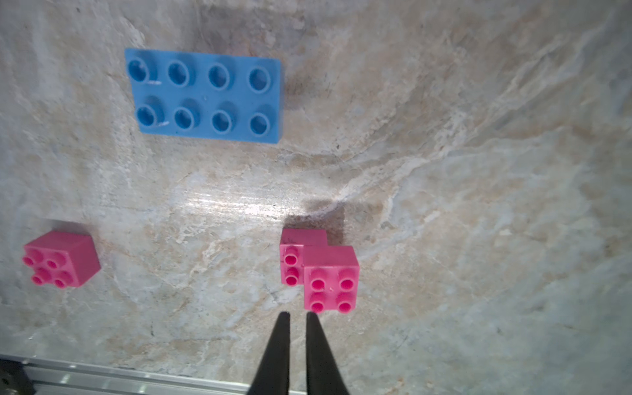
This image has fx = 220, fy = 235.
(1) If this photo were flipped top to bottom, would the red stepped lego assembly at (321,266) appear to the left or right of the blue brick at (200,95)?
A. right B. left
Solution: A
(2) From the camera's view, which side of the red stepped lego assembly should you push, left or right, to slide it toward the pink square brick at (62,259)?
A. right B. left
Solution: A
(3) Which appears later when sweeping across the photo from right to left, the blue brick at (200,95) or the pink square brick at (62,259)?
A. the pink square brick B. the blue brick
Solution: A
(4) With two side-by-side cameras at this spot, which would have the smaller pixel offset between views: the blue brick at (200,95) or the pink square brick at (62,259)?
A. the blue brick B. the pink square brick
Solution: B
